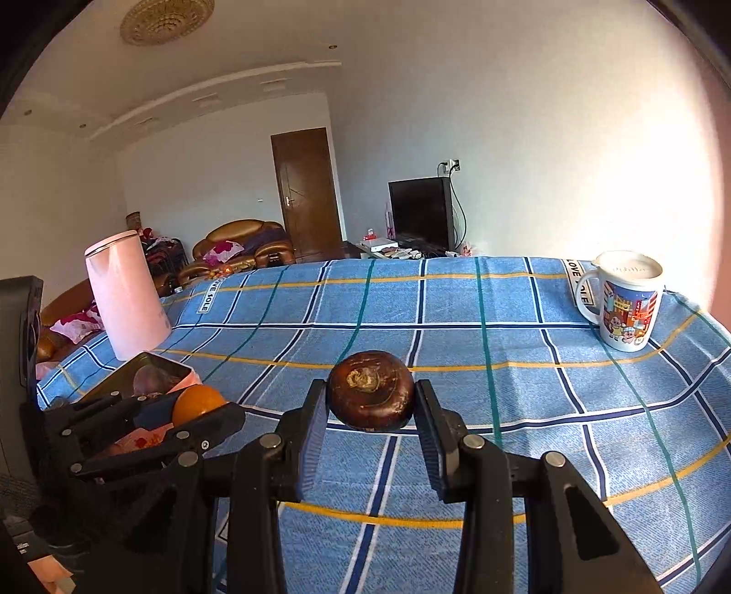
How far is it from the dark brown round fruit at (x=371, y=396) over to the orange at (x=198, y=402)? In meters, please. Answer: 0.102m
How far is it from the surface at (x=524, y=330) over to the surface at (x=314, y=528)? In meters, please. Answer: 0.295m
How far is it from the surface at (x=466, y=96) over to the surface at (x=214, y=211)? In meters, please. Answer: 3.778m
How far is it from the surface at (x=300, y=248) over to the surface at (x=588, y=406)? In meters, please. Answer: 4.505m
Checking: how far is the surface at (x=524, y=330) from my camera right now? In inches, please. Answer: 11.7in
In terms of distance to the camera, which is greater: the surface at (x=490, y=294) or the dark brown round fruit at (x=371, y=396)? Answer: The surface at (x=490, y=294)
